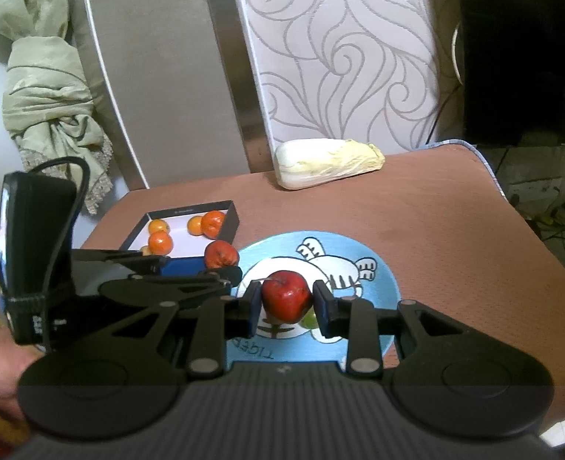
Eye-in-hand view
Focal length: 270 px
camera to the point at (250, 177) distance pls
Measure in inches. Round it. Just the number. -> 22
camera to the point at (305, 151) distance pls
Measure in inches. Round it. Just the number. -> 17
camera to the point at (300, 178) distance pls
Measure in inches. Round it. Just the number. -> 18
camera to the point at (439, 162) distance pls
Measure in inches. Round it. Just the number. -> 19
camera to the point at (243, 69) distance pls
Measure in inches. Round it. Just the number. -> 18
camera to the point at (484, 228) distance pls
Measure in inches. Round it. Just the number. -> 12
